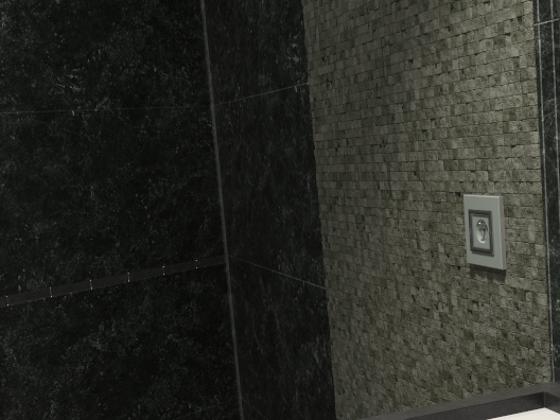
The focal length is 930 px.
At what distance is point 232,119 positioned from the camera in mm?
3211

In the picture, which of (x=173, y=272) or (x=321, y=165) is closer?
(x=321, y=165)

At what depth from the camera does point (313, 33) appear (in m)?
2.39

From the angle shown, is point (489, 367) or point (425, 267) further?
point (425, 267)

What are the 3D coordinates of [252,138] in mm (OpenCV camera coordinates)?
(-84, -227, 3006)

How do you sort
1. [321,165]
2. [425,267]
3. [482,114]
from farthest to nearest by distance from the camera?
[321,165], [425,267], [482,114]

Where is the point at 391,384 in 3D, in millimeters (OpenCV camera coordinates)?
(261, 408, 2134)

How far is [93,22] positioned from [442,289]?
174cm

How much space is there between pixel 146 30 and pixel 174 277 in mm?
854

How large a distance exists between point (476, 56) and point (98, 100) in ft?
5.71

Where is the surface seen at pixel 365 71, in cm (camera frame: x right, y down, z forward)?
(19, -31, 211)

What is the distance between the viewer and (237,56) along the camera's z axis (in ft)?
10.1

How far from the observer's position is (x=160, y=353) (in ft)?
10.7

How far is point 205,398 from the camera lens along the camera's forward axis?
3403 mm

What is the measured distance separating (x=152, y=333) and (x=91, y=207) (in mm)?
495

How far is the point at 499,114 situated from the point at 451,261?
1.11 feet

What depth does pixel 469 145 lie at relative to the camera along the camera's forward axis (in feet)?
5.54

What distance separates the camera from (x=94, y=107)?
310 cm

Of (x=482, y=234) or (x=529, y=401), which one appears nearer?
(x=529, y=401)

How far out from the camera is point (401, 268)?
202 cm

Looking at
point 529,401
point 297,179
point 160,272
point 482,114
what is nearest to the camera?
point 529,401

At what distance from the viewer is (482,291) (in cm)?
169

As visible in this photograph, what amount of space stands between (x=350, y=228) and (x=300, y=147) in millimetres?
387
